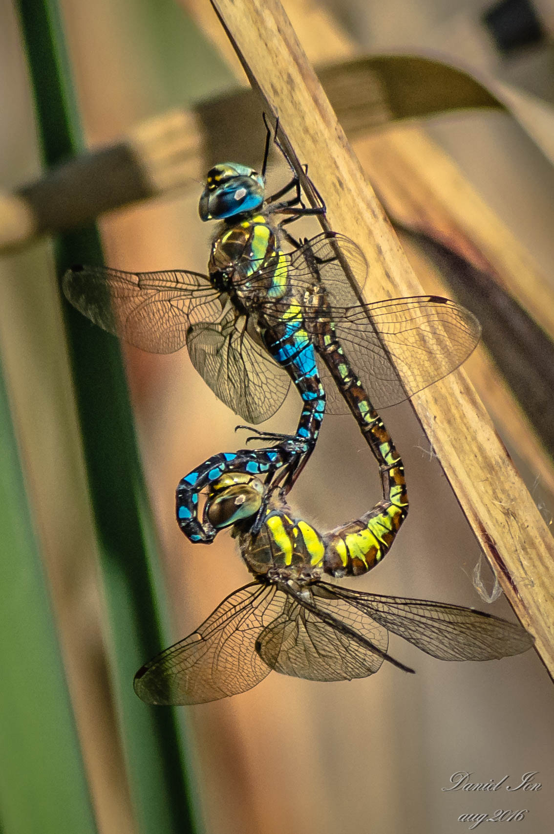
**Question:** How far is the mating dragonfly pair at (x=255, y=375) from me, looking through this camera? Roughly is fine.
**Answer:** approx. 9cm

